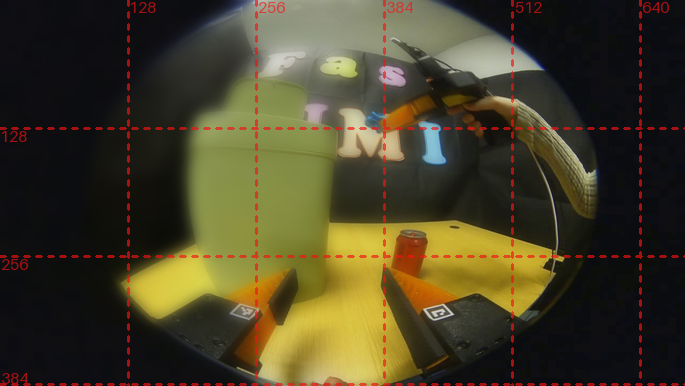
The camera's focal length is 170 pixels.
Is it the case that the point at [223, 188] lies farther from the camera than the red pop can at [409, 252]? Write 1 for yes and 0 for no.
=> 0
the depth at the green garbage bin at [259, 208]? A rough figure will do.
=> Roughly 6in.
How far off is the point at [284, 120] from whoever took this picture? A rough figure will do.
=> Roughly 6in.
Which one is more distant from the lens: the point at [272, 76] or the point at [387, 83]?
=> The point at [387, 83].
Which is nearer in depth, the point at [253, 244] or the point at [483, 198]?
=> The point at [253, 244].
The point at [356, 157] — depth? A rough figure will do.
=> Roughly 30in.
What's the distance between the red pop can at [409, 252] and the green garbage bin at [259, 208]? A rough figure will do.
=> Roughly 9in.
